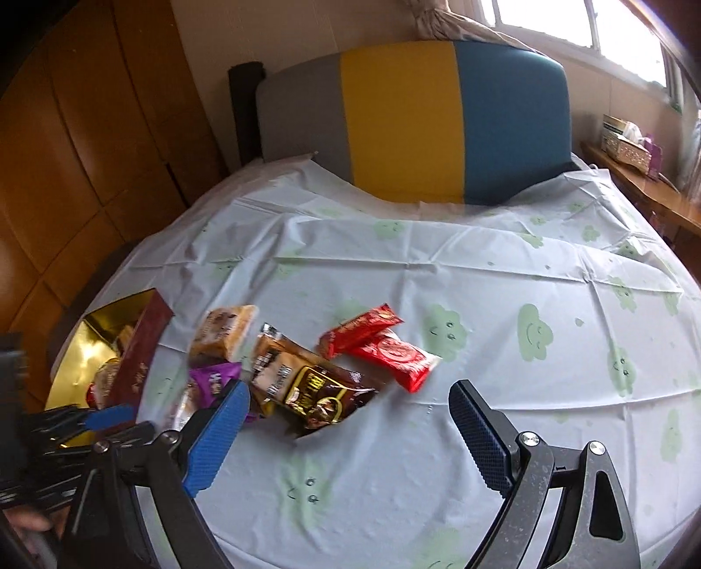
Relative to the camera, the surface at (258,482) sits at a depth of 180 millimetres.
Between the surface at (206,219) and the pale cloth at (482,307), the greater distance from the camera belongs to the surface at (206,219).
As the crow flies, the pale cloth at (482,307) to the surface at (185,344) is 352 millimetres.
